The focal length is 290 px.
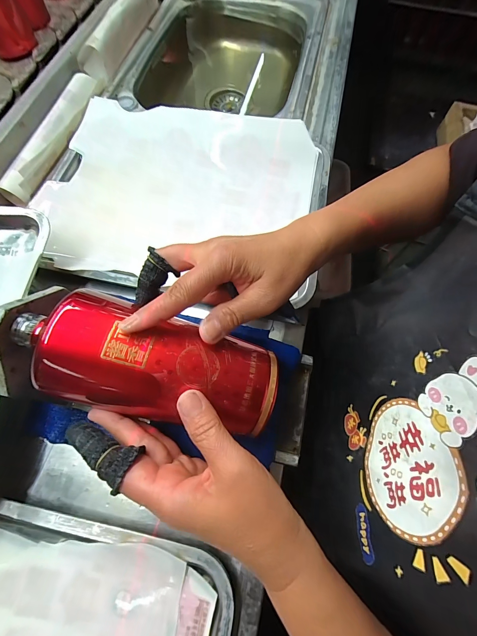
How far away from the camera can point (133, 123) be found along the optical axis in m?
0.46

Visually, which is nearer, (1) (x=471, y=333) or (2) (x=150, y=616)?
(1) (x=471, y=333)

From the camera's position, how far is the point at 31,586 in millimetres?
244

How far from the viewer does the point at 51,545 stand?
0.25m

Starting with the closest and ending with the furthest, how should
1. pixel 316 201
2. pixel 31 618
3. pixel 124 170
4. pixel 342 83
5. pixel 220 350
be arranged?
pixel 220 350 < pixel 31 618 < pixel 316 201 < pixel 124 170 < pixel 342 83

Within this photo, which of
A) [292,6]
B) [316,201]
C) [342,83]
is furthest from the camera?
[292,6]

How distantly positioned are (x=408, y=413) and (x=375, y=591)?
0.12 m

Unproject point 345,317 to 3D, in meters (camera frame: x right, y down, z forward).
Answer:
(0.125, 0.000, 0.334)

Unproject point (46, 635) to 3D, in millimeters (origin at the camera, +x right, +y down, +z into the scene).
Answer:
(-156, 258, 232)

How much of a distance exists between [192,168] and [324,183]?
197 mm

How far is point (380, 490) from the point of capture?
0.21 metres

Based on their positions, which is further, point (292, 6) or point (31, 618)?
point (292, 6)

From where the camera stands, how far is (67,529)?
0.812 feet

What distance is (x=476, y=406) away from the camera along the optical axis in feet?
0.53

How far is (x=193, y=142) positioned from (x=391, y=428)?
18.22 inches

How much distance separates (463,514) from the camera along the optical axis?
155mm

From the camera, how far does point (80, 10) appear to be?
1.907 feet

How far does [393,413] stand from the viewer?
0.715 ft

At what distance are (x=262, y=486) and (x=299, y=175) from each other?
0.40m

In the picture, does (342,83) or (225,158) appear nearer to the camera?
(225,158)

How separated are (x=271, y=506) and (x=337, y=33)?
2.705 feet

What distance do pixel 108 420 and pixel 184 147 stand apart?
1.372ft

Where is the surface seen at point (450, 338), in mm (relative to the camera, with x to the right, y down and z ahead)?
(140, 13, 188)
